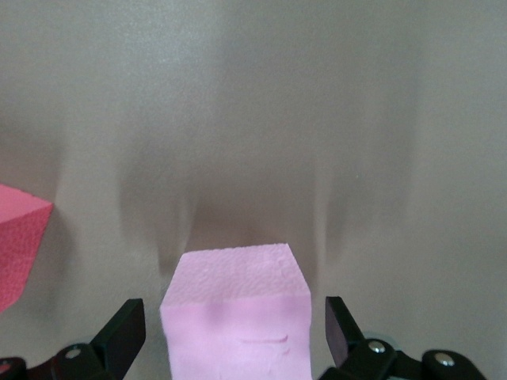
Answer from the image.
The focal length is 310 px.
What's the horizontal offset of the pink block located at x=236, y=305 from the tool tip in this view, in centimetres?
Right: 0.3 centimeters.
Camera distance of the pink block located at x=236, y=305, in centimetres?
About 11.3 centimeters.
